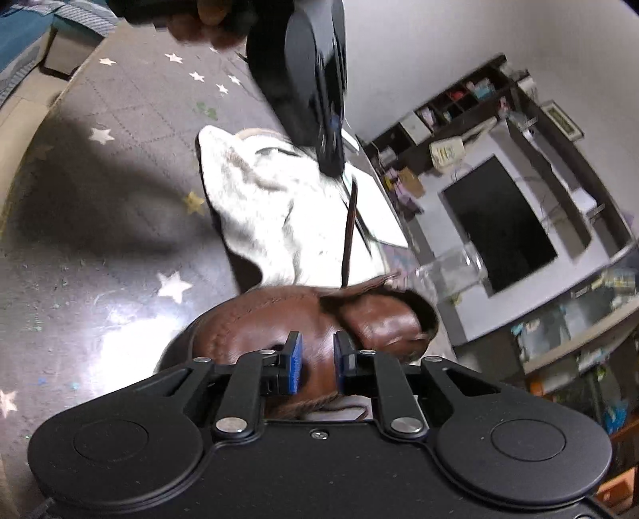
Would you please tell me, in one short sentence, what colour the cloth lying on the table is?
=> The cloth is white.
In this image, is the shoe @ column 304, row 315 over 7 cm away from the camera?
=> Yes.
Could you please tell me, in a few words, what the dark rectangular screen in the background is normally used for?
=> Watching programmes and videos
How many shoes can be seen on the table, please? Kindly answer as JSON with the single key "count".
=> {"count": 1}
